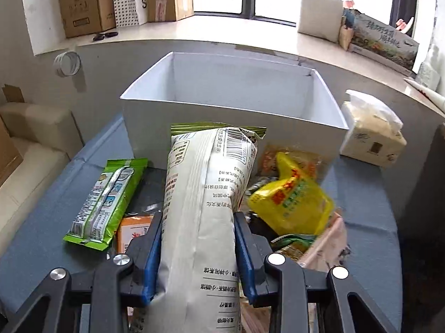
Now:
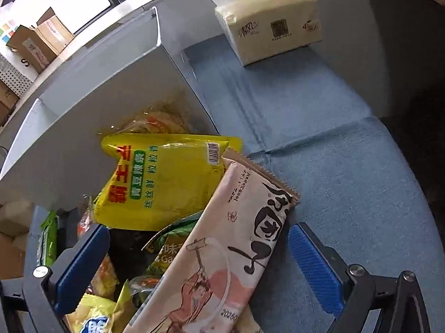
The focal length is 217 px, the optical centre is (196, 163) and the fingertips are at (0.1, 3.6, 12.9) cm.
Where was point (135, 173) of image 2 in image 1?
[295, 191]
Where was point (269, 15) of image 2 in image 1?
[377, 137]
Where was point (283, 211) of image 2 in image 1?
[347, 257]
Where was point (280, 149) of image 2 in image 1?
[349, 223]
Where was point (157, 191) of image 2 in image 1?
[296, 209]
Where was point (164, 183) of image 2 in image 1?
[301, 207]
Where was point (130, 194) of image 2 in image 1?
[284, 202]
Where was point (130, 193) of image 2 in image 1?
[284, 202]
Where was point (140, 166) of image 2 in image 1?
[299, 189]
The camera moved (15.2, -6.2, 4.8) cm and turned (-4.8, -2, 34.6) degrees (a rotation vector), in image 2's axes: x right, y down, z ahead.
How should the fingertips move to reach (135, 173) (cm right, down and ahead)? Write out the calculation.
Same point in image 1: (295, 191)
Lens distortion: too large to triangulate
Depth ≈ 16.1 cm
Right of the camera ≈ -4.7 cm
Down from the camera ≈ 0.8 cm
Offset = (right, down, depth) - fingertips = (-4.7, 0.8, 16.1) - (0.1, 3.6, 12.9) = (-4.8, -2.8, 3.2) cm
Would closing now pinch that exact spot? no
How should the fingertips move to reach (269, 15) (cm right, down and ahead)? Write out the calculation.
Same point in image 1: (377, 137)
Lens distortion: too large to triangulate
Depth ≈ 21.6 cm
Right of the camera ≈ 9.2 cm
Down from the camera ≈ -18.6 cm
Offset = (right, down, depth) - fingertips = (9.2, -18.6, 21.6) - (0.1, 3.6, 12.9) = (9.1, -22.2, 8.7) cm
Would closing now pinch that exact spot? no
